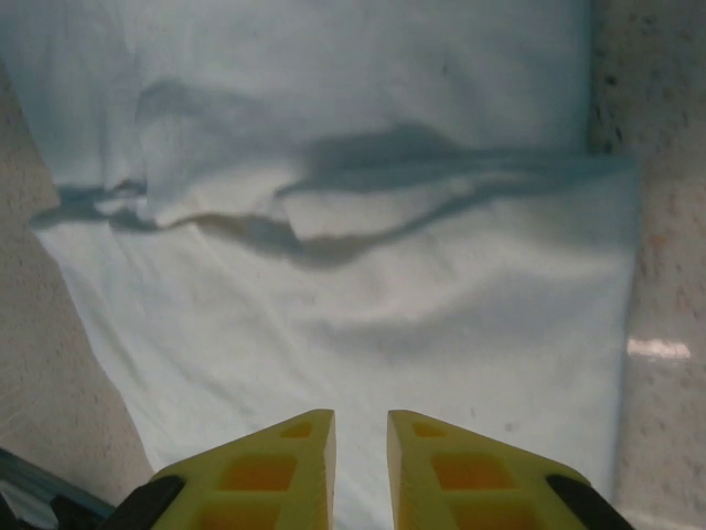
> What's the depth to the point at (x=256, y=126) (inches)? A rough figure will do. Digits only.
6
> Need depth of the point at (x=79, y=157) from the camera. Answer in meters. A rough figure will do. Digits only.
0.22
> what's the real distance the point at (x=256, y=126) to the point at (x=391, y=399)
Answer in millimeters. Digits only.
125
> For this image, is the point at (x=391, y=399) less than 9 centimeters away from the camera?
No
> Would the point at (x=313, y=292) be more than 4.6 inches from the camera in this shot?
Yes
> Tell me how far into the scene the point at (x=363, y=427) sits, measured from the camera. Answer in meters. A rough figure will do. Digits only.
0.20
